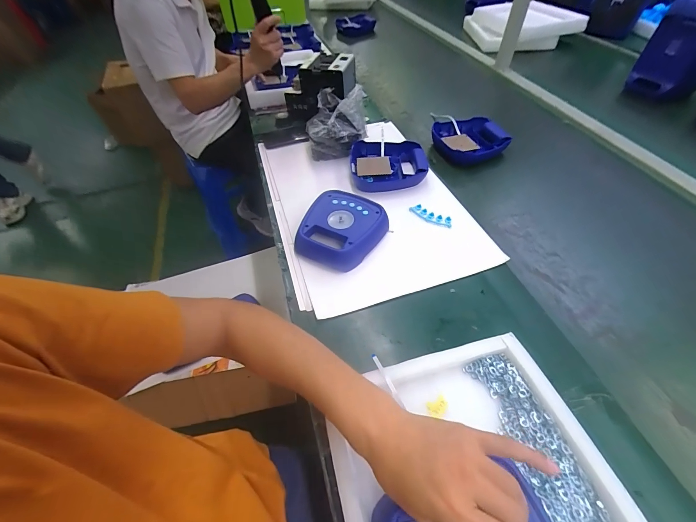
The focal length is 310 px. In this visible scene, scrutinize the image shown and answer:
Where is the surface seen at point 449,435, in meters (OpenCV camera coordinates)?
(0.096, 0.164, 0.289)

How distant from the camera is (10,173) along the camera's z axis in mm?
1800

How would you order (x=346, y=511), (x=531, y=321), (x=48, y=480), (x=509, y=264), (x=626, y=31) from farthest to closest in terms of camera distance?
(x=626, y=31), (x=509, y=264), (x=531, y=321), (x=346, y=511), (x=48, y=480)

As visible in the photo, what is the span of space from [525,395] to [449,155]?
2.101ft

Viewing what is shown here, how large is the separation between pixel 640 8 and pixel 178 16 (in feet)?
5.463

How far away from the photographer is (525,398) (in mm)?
402

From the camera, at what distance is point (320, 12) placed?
1.747m

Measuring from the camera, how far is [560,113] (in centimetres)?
94.2

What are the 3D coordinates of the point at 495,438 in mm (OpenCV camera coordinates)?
(141, 170, 295)

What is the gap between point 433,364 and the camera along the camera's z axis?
1.424 feet

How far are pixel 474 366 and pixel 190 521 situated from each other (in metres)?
0.393

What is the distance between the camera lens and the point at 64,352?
10.03 inches

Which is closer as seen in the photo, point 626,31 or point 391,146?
point 391,146

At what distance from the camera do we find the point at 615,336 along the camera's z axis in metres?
0.490

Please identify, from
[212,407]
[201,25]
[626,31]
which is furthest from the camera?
[626,31]

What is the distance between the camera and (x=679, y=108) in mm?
937

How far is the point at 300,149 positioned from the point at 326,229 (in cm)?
35.2

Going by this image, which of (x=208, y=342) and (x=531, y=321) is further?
(x=531, y=321)

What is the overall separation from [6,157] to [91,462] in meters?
2.473

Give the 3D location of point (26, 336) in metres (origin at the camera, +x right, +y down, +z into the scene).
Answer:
(-0.242, 0.057, 0.231)

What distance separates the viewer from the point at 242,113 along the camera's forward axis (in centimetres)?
117.9

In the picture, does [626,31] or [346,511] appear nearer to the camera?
[346,511]

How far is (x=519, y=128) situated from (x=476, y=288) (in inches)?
30.61
